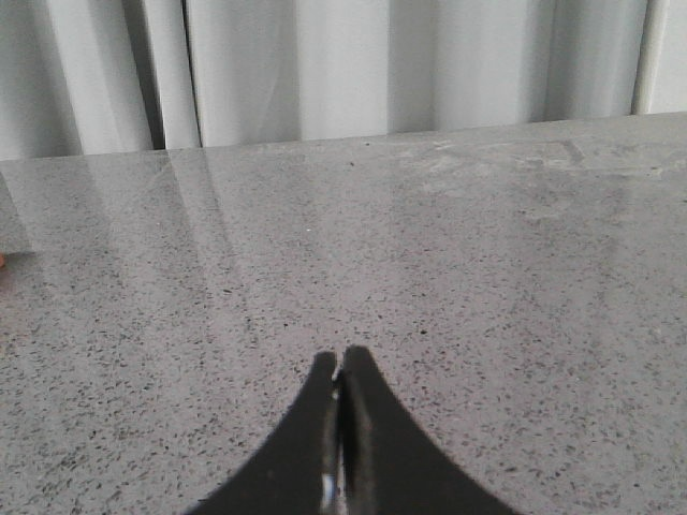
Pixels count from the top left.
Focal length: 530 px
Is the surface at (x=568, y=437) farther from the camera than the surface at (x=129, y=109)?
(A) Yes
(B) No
B
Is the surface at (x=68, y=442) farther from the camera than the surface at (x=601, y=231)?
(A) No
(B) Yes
A
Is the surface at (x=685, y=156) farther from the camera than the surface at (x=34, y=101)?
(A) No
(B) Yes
A
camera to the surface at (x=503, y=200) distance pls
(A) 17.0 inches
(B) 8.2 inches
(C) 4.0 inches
A
